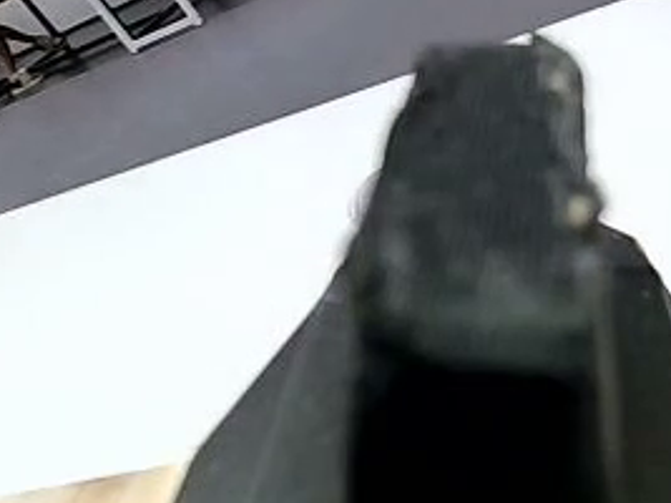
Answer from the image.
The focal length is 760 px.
The camera is separated from the spot at 21,325 by 50.5cm.
Of the spot at 64,464 and the spot at 139,476, the shallower in depth is the spot at 139,476.
The scene depth at the spot at 11,348 is 48.4cm.
The spot at 611,18 is at a depth of 38.6cm.
